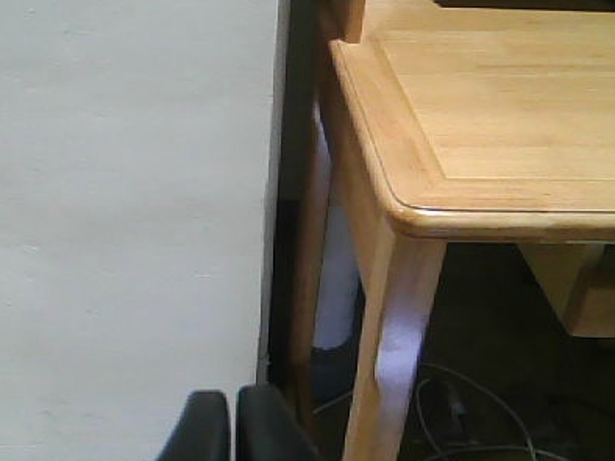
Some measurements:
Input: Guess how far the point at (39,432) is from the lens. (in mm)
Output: around 1040 mm
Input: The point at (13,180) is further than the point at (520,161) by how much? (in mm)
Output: around 258 mm
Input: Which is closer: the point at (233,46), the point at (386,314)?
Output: the point at (386,314)
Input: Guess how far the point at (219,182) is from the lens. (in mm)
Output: around 850 mm
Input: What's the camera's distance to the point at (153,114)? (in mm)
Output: around 796 mm
